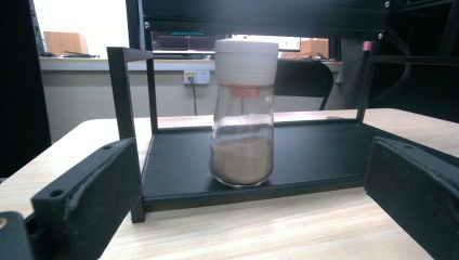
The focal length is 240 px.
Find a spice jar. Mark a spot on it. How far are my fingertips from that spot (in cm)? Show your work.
Where the fingertips would meet: at (251, 144), depth: about 11.2 cm
Spice jar: at (246, 59), depth: about 20.1 cm
Ahead = object depth - fingertip depth = 20.1 - 11.2 = 8.9 cm
Right of the fingertips: about 0.4 cm
Down from the fingertips: about -6.8 cm
Straight-line distance = sqrt(ahead^2 + right^2 + down^2) = sqrt(8.9^2 + 0.4^2 + (-6.8)^2) = 11.2 cm
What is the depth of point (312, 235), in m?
0.209
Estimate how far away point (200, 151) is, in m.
0.354
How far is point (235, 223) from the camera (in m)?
0.223
